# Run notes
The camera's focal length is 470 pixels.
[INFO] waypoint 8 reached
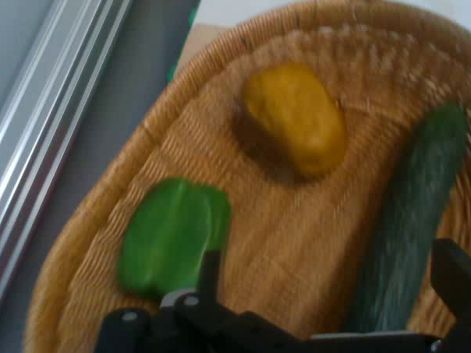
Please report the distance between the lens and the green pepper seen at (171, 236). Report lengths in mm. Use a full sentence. From where the picture was taken, the green pepper seen at (171, 236) is about 302 mm away.
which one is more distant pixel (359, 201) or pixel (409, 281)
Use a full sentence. Comparing pixel (409, 281) and pixel (359, 201), the more distant object is pixel (359, 201).
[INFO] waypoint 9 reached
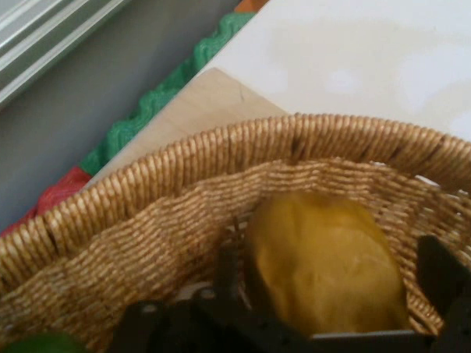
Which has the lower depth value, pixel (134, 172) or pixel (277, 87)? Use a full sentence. Between pixel (134, 172) and pixel (277, 87), the one that comes first in depth is pixel (134, 172).
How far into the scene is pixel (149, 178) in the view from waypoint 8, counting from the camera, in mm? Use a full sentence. Relative to the camera, pixel (149, 178) in the view from waypoint 8 sits at a depth of 336 mm.
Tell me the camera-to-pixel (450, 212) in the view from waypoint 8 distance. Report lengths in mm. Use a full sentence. The range from the camera to pixel (450, 212) in the view from waypoint 8 is 321 mm.
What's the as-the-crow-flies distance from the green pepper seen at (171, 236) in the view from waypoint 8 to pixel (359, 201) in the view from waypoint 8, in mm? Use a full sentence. The distance separating the green pepper seen at (171, 236) in the view from waypoint 8 and pixel (359, 201) in the view from waypoint 8 is roughly 134 mm.
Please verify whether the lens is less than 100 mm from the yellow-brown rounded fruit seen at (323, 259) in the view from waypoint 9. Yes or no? No.
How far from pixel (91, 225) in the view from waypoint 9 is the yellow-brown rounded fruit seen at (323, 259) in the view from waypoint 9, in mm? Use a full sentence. The 3D distance between the yellow-brown rounded fruit seen at (323, 259) in the view from waypoint 9 and pixel (91, 225) in the view from waypoint 9 comes to 87 mm.
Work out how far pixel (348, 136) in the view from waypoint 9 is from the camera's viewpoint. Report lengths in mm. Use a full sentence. Pixel (348, 136) in the view from waypoint 9 sits 192 mm from the camera.
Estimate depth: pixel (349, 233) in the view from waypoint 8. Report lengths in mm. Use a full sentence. The estimated depth of pixel (349, 233) in the view from waypoint 8 from the camera is 329 mm.
